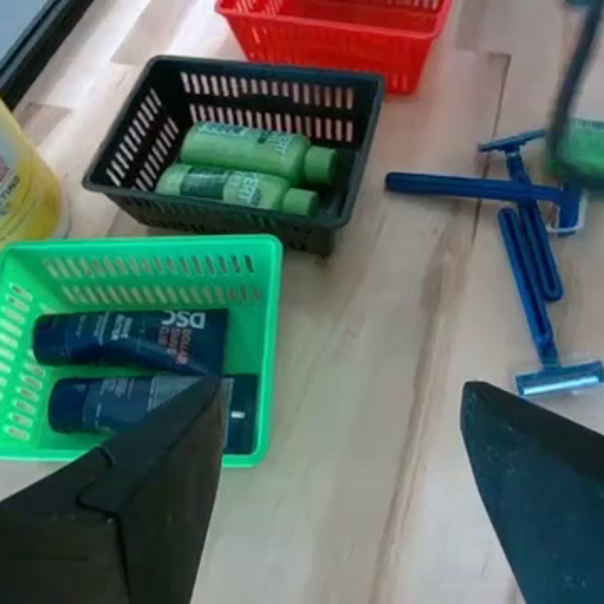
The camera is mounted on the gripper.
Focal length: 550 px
How far must the arm move sideways so the gripper is aligned with the black basket at [242, 118]? Reply in plain English.
Answer: The off-center distance of the black basket at [242, 118] from the gripper centerline is 4.7 cm to the left.
What is the remaining forward travel for the fingers to reach the green basket at [114, 359]? Reply in plain English.
Answer: Along where the gripper points, the separation between its tips and the green basket at [114, 359] is 16.7 cm.
Must the jaws be moved left so they line up with the green basket at [114, 359]? Return a boolean.
Answer: True
Determine the axial distance between the fingertips and the black basket at [242, 118]. Reply in plain English.
Answer: To be level with the black basket at [242, 118], the gripper must still advance 29.3 cm.
